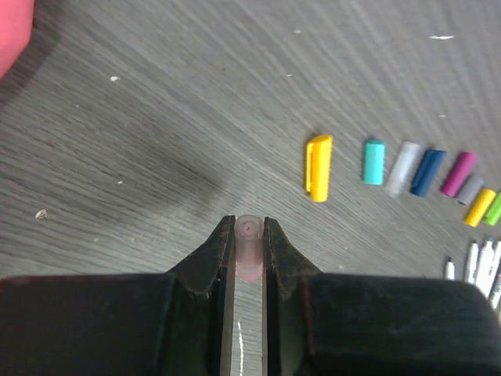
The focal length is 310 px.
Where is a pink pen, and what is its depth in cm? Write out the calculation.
Pixel: (465, 162)
Endpoints: (447, 195), (470, 153)
Span in the image = sqrt((470 - 447)**2 + (195 - 153)**2) = 48 px
Actual span ~ 4.2 cm
Distance from the camera = focal length * actual span / span in the image = 310 * 4.2 / 48 = 27.1 cm
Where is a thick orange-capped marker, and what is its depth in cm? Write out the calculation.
Pixel: (318, 148)
Endpoints: (314, 200), (320, 136)
Span in the image = sqrt((320 - 314)**2 + (200 - 136)**2) = 64 px
Actual span ~ 4.1 cm
Distance from the camera = focal length * actual span / span in the image = 310 * 4.1 / 64 = 19.9 cm
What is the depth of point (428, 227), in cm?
29.7
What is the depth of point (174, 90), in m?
0.139
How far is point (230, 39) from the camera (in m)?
0.144
